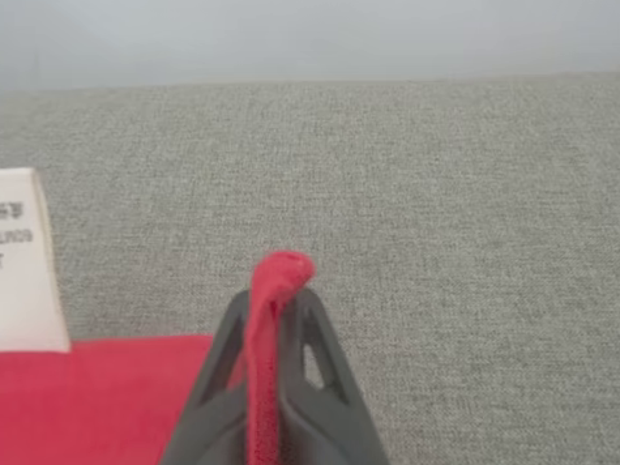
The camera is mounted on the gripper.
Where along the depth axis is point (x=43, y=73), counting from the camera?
44.2 cm

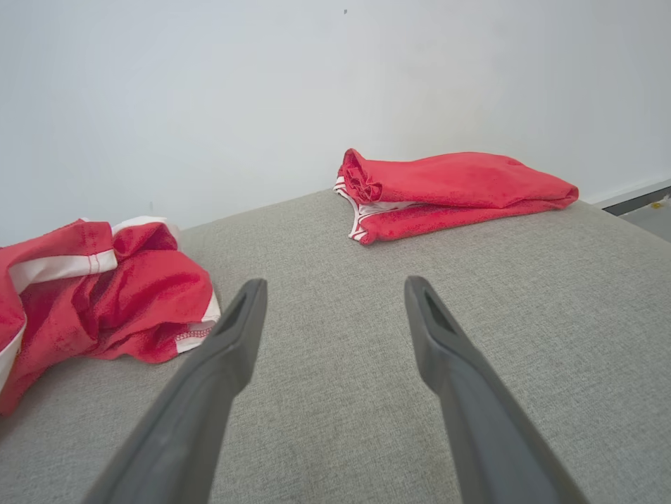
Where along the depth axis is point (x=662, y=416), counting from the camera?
14.5 cm

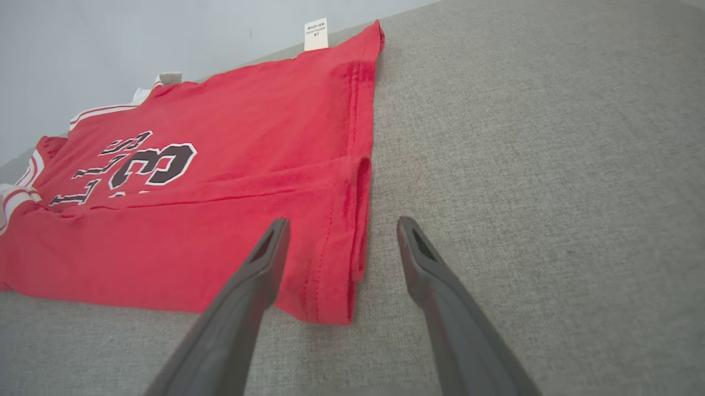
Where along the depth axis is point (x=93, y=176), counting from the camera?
23.8 cm

